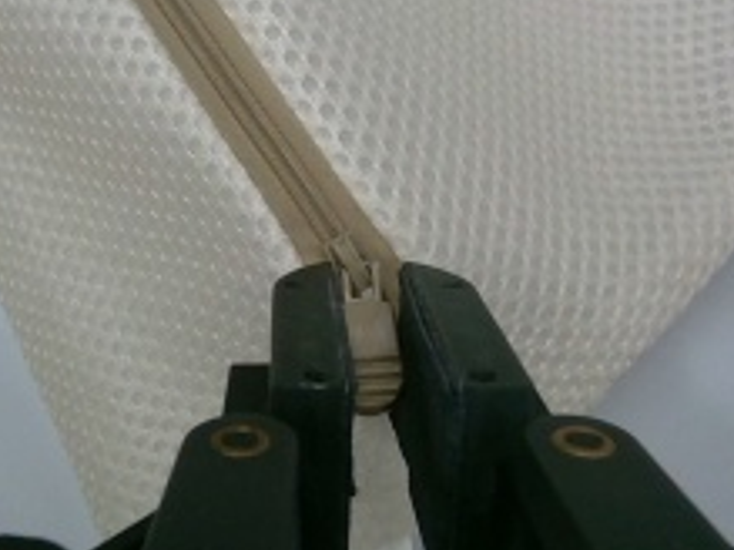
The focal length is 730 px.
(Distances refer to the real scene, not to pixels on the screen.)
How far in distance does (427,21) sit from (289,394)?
0.338ft

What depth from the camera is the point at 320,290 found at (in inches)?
3.77

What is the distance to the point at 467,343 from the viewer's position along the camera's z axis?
0.275ft

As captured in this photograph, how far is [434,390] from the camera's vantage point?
0.08 m

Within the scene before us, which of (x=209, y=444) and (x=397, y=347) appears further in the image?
(x=397, y=347)

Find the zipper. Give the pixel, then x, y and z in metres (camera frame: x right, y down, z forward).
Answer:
(199,41), at (-0.028, -0.039, 0.121)

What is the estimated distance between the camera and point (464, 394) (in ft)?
0.25

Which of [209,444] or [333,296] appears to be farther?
[333,296]

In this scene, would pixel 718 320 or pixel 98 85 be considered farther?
pixel 718 320

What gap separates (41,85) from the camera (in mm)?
142

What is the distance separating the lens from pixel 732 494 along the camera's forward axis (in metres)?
0.14

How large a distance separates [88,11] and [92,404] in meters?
0.08

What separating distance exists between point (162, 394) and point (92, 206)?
0.04 m

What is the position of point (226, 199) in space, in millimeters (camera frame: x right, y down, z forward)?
(-23, -12, 119)

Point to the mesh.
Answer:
(601, 92)

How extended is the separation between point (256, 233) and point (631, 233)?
0.07 meters

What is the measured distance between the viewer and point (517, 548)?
0.246ft

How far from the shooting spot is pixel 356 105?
123 mm

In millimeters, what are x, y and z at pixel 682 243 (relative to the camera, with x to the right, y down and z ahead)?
(59, -6, 142)
